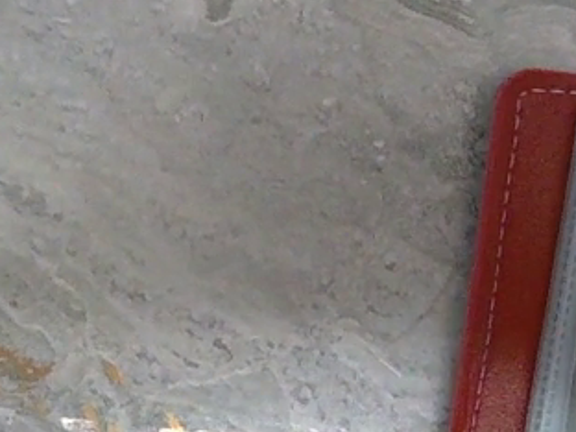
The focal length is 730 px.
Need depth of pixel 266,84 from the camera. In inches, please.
The camera is 4.6 in from pixel 266,84.
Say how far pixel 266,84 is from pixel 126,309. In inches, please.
Estimated: 1.8 in.
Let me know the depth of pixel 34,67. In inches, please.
Looks like 4.6 in.
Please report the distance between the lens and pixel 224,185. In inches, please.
That's 4.7 in.
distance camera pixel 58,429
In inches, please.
It's about 5.0 in away.
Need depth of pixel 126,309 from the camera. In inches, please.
That's 4.9 in.
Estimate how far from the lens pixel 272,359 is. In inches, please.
Roughly 4.9 in from the viewpoint.
